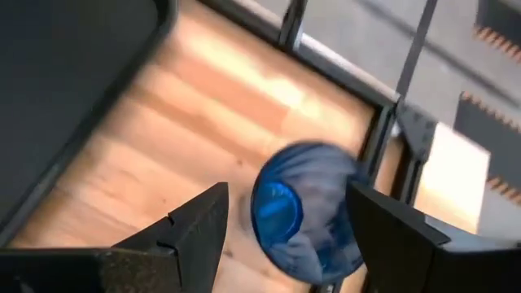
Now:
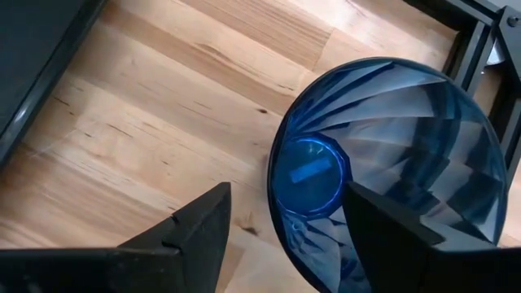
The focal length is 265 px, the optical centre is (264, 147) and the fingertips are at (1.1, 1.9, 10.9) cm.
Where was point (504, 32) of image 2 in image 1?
[400, 114]
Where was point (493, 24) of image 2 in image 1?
[393, 109]
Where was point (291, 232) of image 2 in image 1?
[266, 248]
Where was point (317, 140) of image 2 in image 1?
[280, 185]
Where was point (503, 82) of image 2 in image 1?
[404, 147]
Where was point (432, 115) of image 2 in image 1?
[355, 172]
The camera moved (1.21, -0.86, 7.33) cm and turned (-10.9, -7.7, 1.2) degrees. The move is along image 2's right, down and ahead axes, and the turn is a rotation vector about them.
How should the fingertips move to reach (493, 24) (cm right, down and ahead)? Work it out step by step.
Match in image 1: (393, 109)
Lens distortion: small
Corrected for the turn = (393, 109) rotated by (10.9, 7.7, -1.2) degrees = (447, 46)
Shift in x = 447 - 493 = -46 px
Pixels from centre = 447 - 264 = 183 px
Depth = (focal length * move right - pixels from centre * move ahead) / shift = (265 * 1.21 - 183 * 7.33) / (-46) = (320.65 - 1341.39) / (-46) = -1020.74 / (-46) = 22.2 cm
Right of the camera ≈ 19.4 cm
Down from the camera ≈ -10.4 cm
Offset = (right, down, depth) - fingertips = (19.4, -10.4, 22.2) - (1.1, 1.9, 10.9) = (18.3, -12.3, 11.3) cm
Would closing now pinch that exact spot? no
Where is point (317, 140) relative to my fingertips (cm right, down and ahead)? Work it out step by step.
Match in image 1: (280, 185)
Lens distortion: small
Corrected for the turn = (280, 185) rotated by (10.9, 7.7, -1.2) degrees = (316, 134)
Shift in y = 134 - 140 = -6 px, too small to triangulate
Depth by eye ≈ 11.7 cm
Right of the camera = (x - centre x) * depth / focal length = (317 - 264) * 11.7 / 265 = 2.3 cm
Down from the camera = (y - centre y) * depth / focal length = (140 - 147) * 11.7 / 265 = -0.3 cm
Offset = (right, down, depth) - fingertips = (2.3, -0.3, 11.7) - (1.1, 1.9, 10.9) = (1.2, -2.2, 0.8) cm
Would closing now pinch that exact spot? maybe
